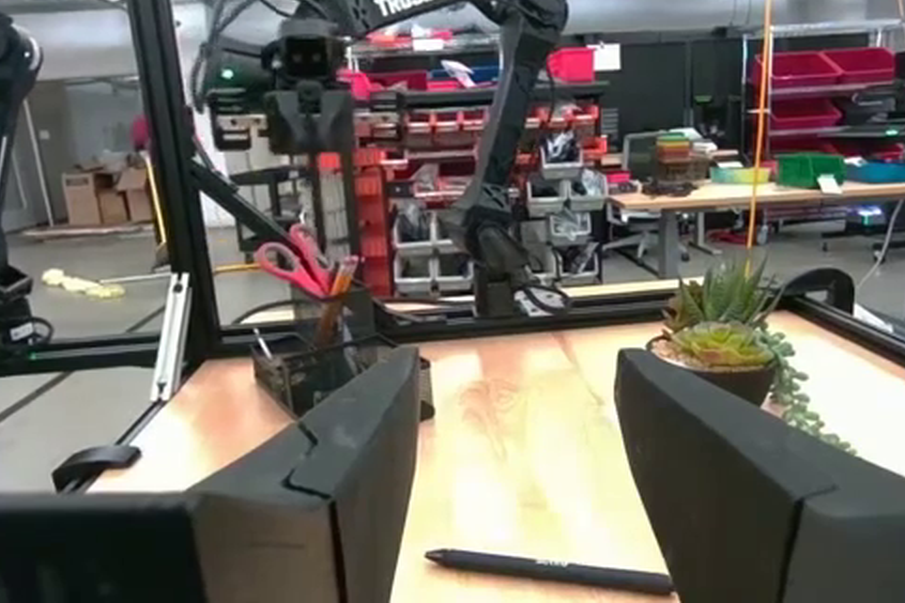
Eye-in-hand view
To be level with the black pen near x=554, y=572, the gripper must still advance 16.2 centimeters.
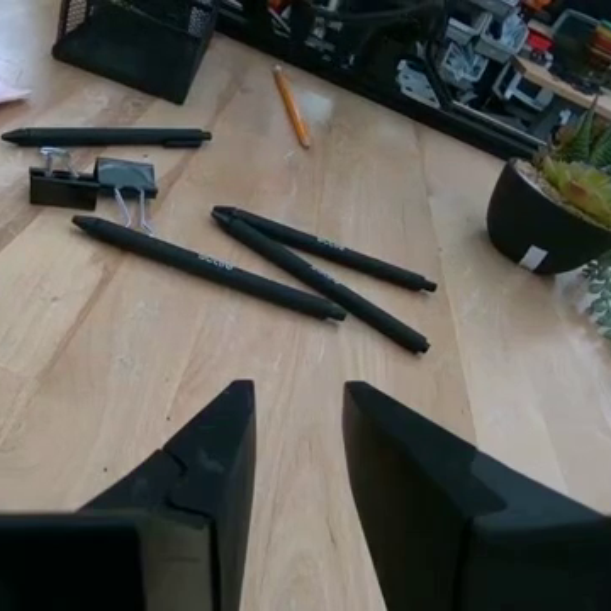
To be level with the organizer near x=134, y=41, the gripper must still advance 41.0 centimeters.
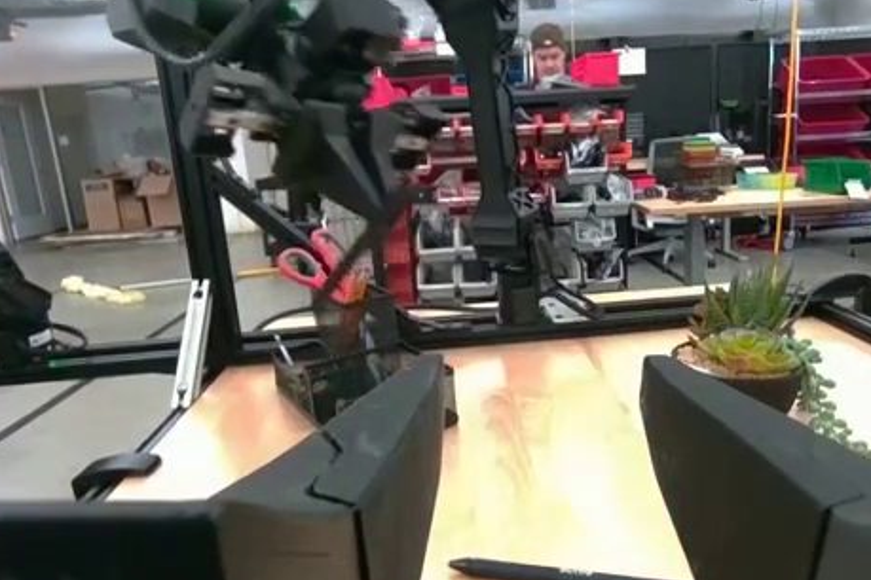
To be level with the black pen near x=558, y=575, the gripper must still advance 16.7 centimeters.
